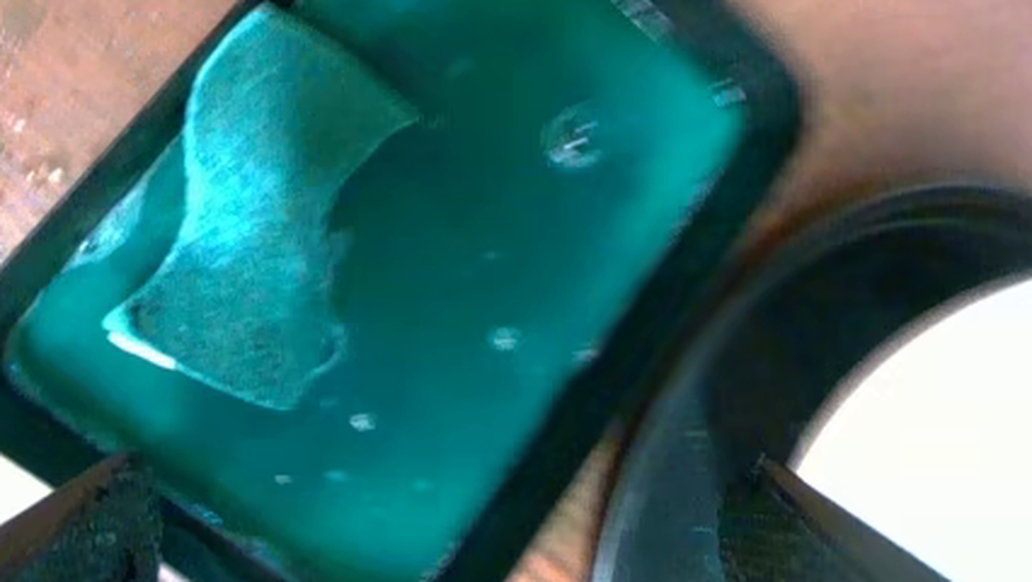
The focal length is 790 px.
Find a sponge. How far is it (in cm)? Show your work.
Position in the image: (294, 117)
Opposite edges: (203, 383), (332, 43)
Apparent size = √((332 - 203)² + (383 - 43)²) = 364 px
Physical size ≈ 12.1 cm
Depth = focal length × physical size / apparent size = 790 × 12.1 / 364 = 26.3 cm
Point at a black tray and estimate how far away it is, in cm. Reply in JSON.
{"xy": [708, 30], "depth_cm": 30.5}
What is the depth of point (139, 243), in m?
0.268
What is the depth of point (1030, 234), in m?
0.359
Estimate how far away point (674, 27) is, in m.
0.315
